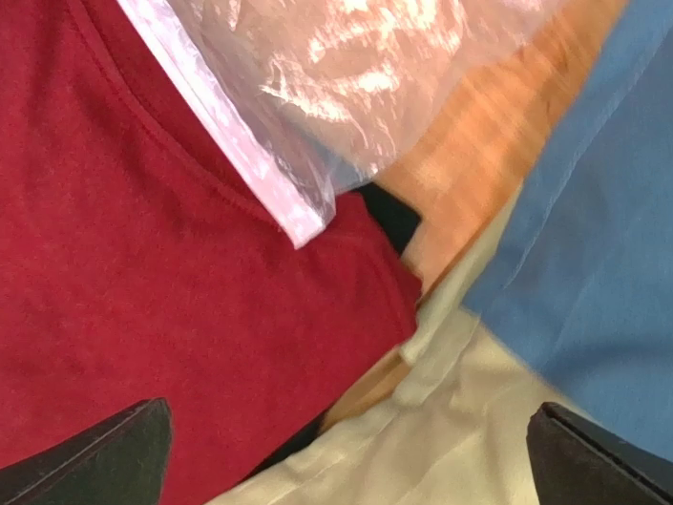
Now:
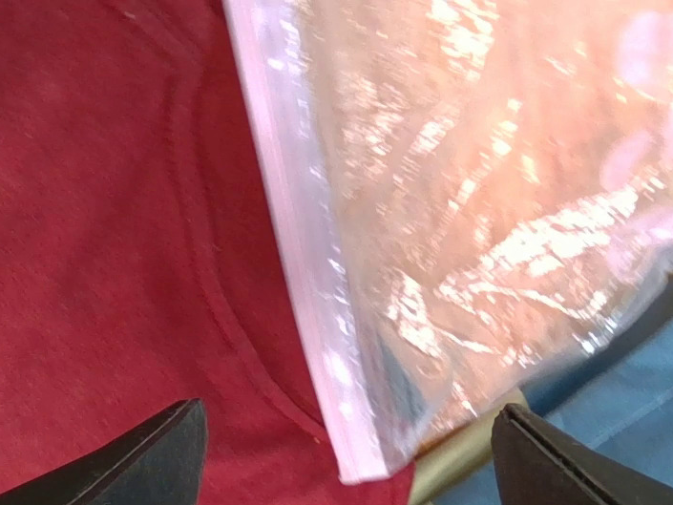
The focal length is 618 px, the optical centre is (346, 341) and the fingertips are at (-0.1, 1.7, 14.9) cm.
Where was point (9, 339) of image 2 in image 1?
[15, 164]
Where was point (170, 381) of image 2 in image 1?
[128, 180]
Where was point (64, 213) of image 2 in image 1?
[14, 67]
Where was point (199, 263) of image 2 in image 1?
[117, 88]
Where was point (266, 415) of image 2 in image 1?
[216, 204]
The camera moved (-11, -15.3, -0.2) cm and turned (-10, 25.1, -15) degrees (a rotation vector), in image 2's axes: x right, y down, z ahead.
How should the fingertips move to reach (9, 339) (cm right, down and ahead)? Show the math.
Match in image 1: (15, 164)
Lens distortion: small
Without the rotation = (15, 164) rotated by (10, -25.1, 15) degrees = (-426, -261)
Parallax in y = -261 - 339 = -600 px
Pixels from centre = -261 - 341 = -602 px
Depth = (focal length · move down - pixels from centre · move ahead) / parallax = (618 · (-15.3) - (-602) · (-0.2)) / (-600) = (-9455.4 - 120.4) / (-600) = -9575.8 / (-600) = 16.0 cm
Right of the camera = (x - centre x) · depth / focal length = (9 - 346) · 16.0 / 618 = -8.7 cm
Down from the camera = (y - centre y) · depth / focal length = (339 - 341) · 16.0 / 618 = -0.1 cm
Offset = (right, down, depth) - fingertips = (-8.7, -0.1, 16.0) - (-0.1, 1.7, 14.9) = (-8.6, -1.8, 1.1) cm
Between the fingers? no
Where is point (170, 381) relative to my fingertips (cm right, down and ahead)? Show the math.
Match in image 1: (128, 180)
Lens distortion: small
Without the rotation = (128, 180) rotated by (10, -25.1, 15) degrees = (-202, -135)
Parallax in y = -135 - 381 = -516 px
Pixels from centre = -135 - 341 = -476 px
Depth = (focal length · move down - pixels from centre · move ahead) / parallax = (618 · (-15.3) - (-476) · (-0.2)) / (-516) = (-9455.4 - 95.2) / (-516) = -9550.6 / (-516) = 18.5 cm
Right of the camera = (x - centre x) · depth / focal length = (170 - 346) · 18.5 / 618 = -5.3 cm
Down from the camera = (y - centre y) · depth / focal length = (381 - 341) · 18.5 / 618 = 1.2 cm
Offset = (right, down, depth) - fingertips = (-5.3, 1.2, 18.5) - (-0.1, 1.7, 14.9) = (-5.2, -0.5, 3.6) cm
Between the fingers? no
